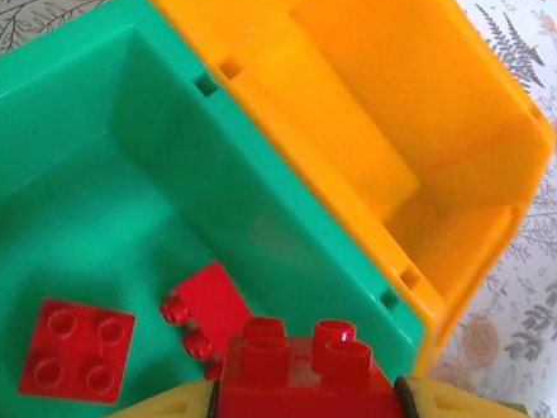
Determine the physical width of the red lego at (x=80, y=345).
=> around 3.0 centimetres
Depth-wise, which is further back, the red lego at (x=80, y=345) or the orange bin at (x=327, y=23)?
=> the orange bin
